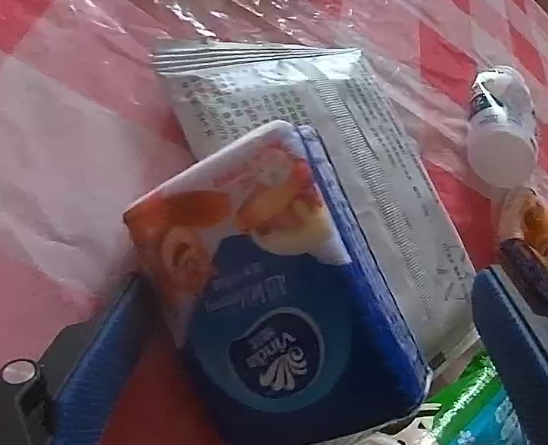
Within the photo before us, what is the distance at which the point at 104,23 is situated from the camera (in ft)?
0.475

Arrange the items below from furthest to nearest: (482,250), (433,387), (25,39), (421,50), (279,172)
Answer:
(421,50)
(482,250)
(433,387)
(25,39)
(279,172)

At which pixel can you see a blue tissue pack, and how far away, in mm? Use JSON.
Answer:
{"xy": [289, 300], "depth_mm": 100}

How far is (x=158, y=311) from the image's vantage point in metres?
0.124

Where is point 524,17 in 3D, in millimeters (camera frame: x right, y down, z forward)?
(255, -202, 389)

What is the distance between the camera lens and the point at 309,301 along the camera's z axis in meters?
0.099

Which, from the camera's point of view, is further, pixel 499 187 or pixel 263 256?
pixel 499 187

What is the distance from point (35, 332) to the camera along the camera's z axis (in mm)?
107

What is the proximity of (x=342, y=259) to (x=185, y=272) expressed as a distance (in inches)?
1.49

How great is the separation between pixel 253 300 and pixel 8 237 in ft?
0.222

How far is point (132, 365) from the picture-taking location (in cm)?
10.7

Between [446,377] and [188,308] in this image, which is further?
[446,377]

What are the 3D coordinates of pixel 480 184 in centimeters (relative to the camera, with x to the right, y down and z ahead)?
(11.1, -1.8, 23.2)

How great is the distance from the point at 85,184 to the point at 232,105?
5.2cm

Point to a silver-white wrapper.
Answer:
(321, 127)

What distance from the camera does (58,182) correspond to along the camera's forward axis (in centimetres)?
12.2

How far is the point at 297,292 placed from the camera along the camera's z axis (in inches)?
3.92

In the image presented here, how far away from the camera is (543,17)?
434 millimetres

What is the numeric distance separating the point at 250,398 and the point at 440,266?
0.087 m
